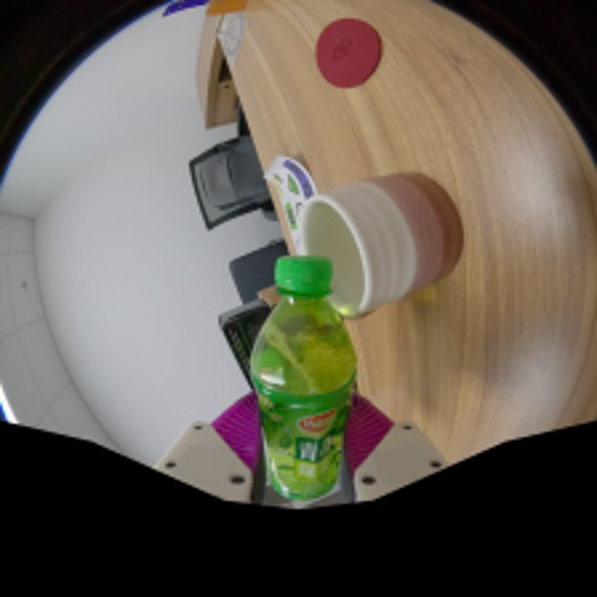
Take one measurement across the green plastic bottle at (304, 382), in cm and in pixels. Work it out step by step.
True span ≈ 4.6 cm
Endpoints: (251, 382), (353, 382)
Span in the image = 353 - 251 = 102 px
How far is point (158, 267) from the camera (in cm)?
126.9
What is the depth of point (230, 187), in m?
0.93
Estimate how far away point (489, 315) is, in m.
0.12
